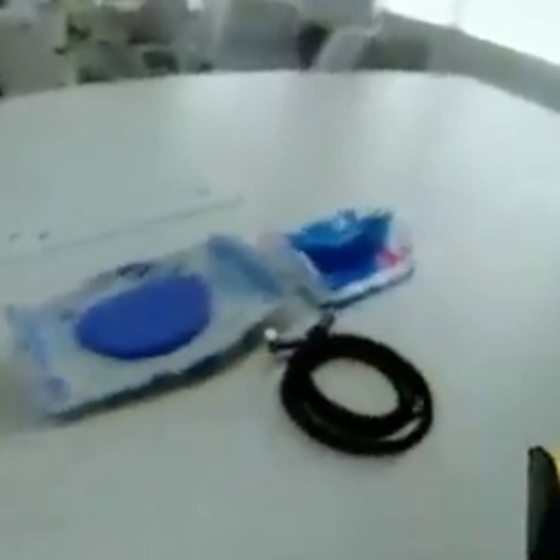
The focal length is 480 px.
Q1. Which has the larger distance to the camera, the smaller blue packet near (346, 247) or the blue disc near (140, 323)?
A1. The more distant is the smaller blue packet.

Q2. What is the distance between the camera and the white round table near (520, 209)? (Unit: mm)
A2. I'd say 635 mm.

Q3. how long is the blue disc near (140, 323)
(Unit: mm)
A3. 106 mm end to end.

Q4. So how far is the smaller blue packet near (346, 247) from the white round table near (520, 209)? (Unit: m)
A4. Best guess: 0.387 m.

